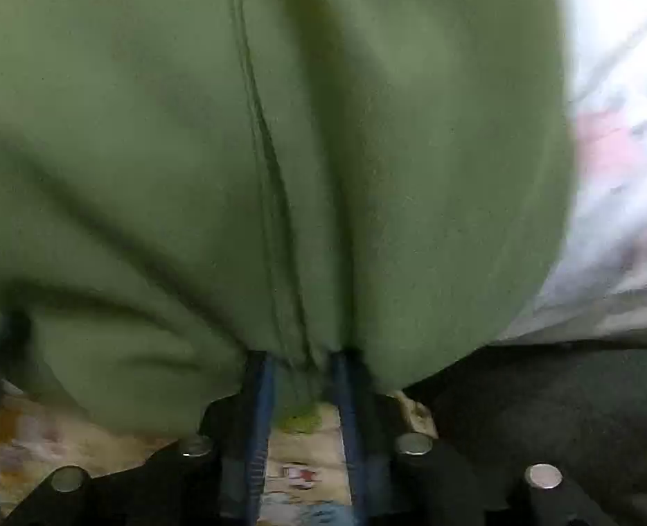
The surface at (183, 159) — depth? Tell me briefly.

101 millimeters from the camera.

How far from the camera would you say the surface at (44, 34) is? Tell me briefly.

84 millimeters from the camera.

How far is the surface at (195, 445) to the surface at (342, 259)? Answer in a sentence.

They're about 62 millimeters apart.

